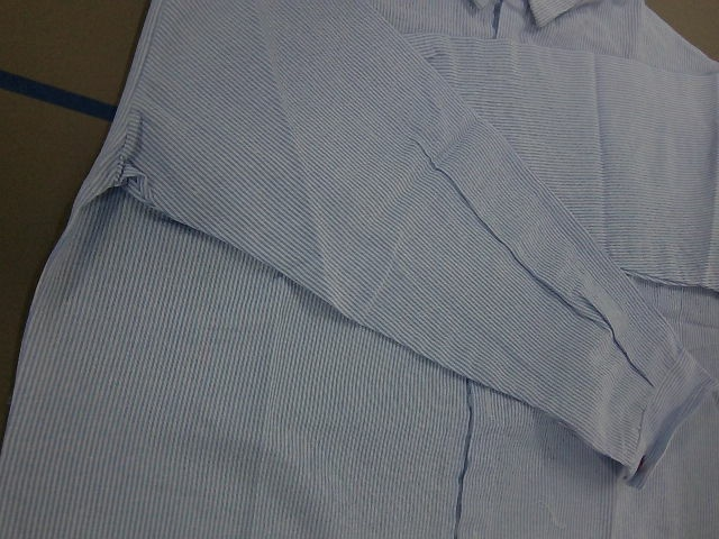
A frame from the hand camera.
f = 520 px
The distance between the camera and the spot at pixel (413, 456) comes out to 33.2 centimetres.
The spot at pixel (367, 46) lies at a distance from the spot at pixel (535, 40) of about 14.9 centimetres.
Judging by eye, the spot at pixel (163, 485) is 28.2 centimetres from the camera.
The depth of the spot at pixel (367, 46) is 36.4 centimetres.
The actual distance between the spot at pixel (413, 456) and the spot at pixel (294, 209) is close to 17.4 centimetres.
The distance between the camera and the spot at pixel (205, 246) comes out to 30.7 centimetres.
